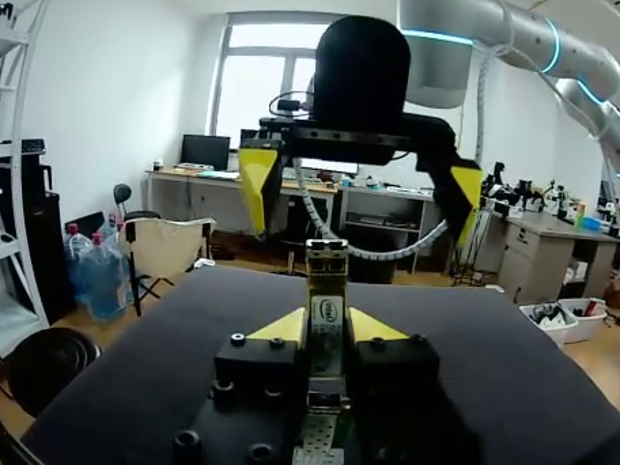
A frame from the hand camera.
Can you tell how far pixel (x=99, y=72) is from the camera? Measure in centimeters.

~151.8cm

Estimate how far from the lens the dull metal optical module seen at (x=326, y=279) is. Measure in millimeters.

~105mm

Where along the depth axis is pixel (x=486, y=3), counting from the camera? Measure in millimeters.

~211mm

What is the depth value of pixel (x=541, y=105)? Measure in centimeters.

~216.6cm

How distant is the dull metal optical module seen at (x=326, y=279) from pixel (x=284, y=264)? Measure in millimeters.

~2616mm

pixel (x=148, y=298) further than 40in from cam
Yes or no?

Yes

